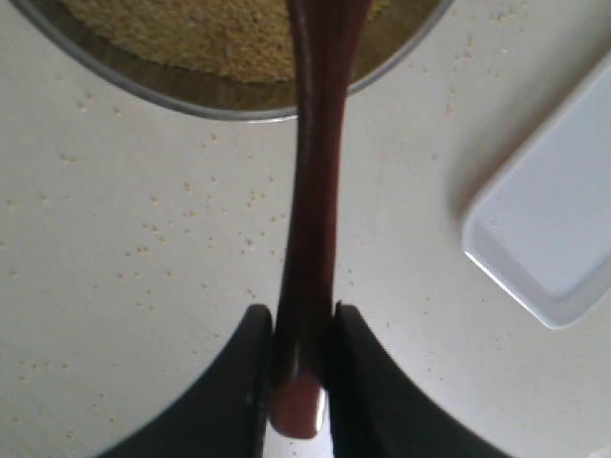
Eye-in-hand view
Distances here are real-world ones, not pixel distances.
Could you work out the distance between the spot at (396,12) and the spot at (362,65)?
0.021 m
Could you work out the distance between the spot at (33,68) and the spot at (480,177)?
0.230 m
Could you work out the distance between the spot at (94,368) and the spot at (440,206)?
0.205 m
Need depth of the spot at (362,65) from the camera.
0.149 m
Need depth of the spot at (480,177) from the camera.
0.286 m
